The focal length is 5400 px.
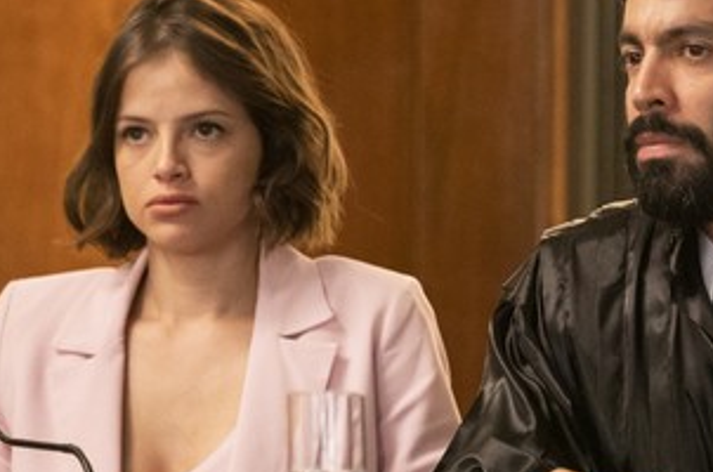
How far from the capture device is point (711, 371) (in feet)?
20.3

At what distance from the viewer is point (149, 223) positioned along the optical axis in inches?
292

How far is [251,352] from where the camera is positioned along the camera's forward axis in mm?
7393

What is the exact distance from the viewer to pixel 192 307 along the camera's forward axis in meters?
7.59

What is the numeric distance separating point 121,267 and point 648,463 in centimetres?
164

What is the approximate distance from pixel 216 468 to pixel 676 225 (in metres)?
1.04

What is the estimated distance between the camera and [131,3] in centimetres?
975

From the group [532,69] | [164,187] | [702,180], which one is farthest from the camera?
[532,69]

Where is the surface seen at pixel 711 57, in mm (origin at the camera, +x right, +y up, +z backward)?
(418, 210, -6348)

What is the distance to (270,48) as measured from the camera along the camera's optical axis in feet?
25.2

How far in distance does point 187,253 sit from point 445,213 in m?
2.27

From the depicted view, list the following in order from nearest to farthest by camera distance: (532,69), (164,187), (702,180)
(702,180) → (164,187) → (532,69)

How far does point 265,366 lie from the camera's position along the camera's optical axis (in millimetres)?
7337

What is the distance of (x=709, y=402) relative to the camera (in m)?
6.17

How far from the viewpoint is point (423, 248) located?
977cm

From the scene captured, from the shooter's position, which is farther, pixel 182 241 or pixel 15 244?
pixel 15 244

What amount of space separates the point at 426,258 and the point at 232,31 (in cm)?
222

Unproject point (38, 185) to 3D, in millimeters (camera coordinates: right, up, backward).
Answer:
(-576, 92, -9802)

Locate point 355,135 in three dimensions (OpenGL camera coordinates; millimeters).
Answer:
(-2, 181, -9714)

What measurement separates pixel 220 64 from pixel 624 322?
50.9 inches

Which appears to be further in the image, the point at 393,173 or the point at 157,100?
the point at 393,173

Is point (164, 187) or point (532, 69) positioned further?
point (532, 69)

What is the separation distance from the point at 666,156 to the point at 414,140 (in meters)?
3.59
